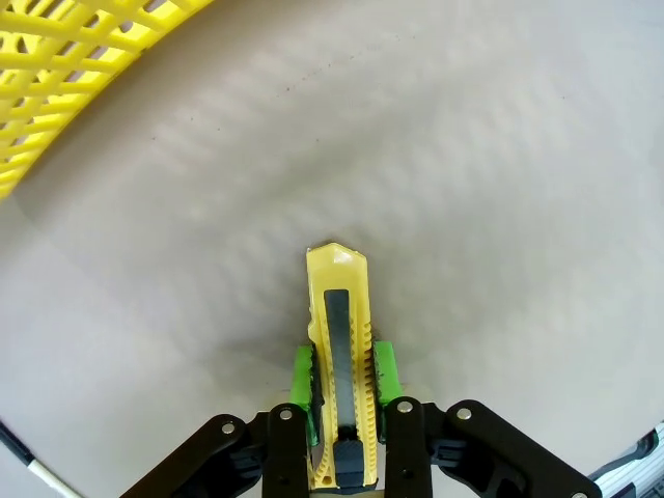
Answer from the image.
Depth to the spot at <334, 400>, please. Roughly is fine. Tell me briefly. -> 14 centimetres.
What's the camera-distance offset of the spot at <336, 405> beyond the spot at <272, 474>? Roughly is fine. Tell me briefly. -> That's about 6 centimetres.
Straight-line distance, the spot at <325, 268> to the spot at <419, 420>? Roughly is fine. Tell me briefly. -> About 6 centimetres.
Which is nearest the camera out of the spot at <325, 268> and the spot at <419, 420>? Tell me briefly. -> The spot at <419, 420>, by the look of it.
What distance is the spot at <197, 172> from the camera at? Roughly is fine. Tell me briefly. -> Roughly 14 centimetres from the viewpoint.
